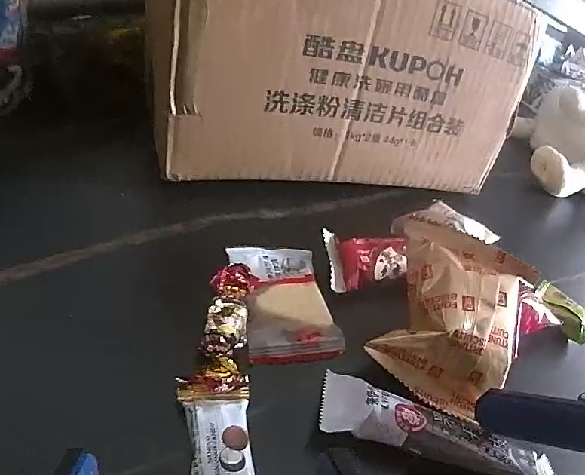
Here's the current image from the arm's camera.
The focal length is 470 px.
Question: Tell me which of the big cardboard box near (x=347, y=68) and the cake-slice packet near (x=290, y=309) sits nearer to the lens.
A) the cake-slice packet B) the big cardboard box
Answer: A

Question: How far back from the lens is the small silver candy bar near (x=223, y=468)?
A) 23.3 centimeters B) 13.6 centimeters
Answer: B

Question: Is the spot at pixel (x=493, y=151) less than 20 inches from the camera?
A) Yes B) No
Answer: A

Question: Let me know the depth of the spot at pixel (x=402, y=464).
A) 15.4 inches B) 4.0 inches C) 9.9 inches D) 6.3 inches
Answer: D

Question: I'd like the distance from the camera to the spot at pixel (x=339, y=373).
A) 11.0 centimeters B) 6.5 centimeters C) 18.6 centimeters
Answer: C

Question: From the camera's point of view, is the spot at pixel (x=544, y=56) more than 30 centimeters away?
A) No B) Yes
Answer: B

